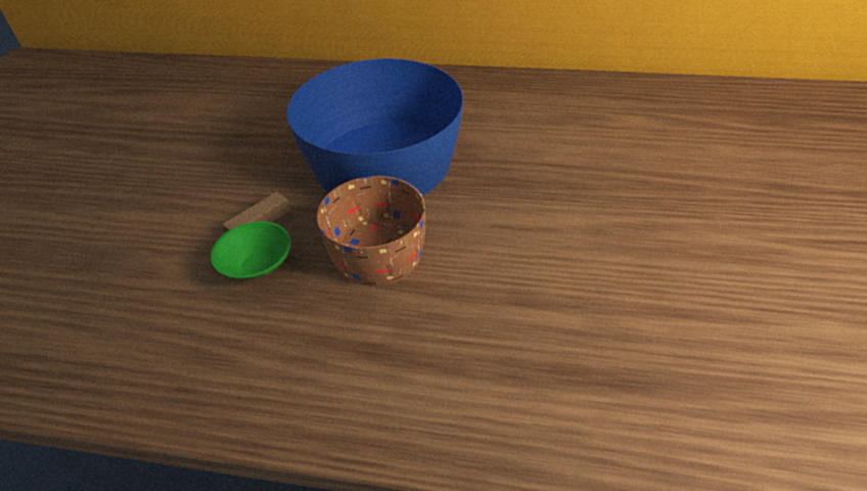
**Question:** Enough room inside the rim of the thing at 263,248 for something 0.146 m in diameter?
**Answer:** No.

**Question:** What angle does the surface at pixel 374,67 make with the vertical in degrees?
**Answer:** ~6°.

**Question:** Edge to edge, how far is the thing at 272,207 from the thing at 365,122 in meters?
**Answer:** ~0.052 m.

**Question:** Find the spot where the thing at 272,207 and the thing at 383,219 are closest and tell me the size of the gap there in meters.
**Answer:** ~0.093 m.

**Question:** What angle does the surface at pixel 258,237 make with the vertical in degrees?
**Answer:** ~44°.

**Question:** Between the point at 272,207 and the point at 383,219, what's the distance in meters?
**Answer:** ~0.150 m.

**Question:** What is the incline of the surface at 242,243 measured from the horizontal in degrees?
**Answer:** ~45°.

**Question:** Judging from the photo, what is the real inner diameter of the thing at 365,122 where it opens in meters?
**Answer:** ~0.237 m.

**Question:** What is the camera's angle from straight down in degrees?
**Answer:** ~45°.

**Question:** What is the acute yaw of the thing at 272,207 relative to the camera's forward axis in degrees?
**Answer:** ~47°.

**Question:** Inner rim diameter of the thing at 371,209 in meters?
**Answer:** ~0.123 m.

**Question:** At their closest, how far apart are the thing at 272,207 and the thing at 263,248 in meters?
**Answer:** ~0.011 m.

